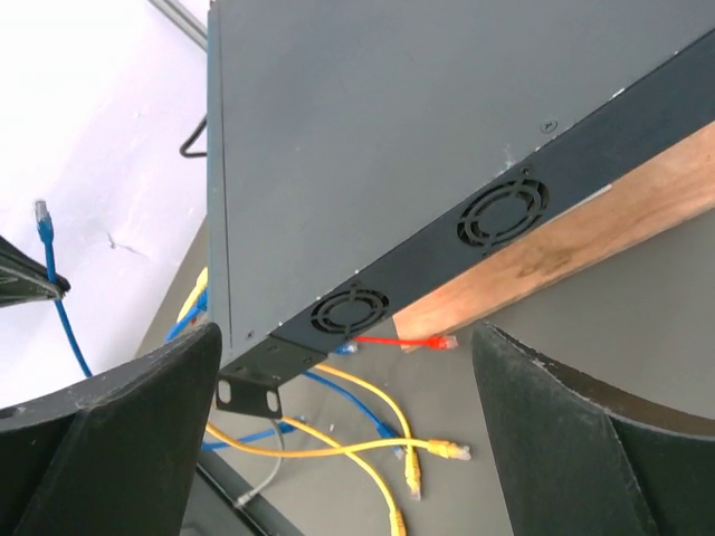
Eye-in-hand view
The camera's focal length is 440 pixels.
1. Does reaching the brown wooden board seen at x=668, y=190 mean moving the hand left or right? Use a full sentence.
In this image, the brown wooden board seen at x=668, y=190 sits on the gripper's right.
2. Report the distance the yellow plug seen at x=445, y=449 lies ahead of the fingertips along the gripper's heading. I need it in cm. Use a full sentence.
In the pointing direction, the distance still to close between the jaws and the yellow plug seen at x=445, y=449 is 6.1 cm.
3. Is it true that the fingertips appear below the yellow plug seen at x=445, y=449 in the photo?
No.
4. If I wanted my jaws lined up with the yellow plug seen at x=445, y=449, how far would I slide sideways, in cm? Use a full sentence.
The TCP must translate sideways to align with the yellow plug seen at x=445, y=449, by 9.0 cm right.
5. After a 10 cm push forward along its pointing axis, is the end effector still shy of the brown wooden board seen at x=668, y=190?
Yes
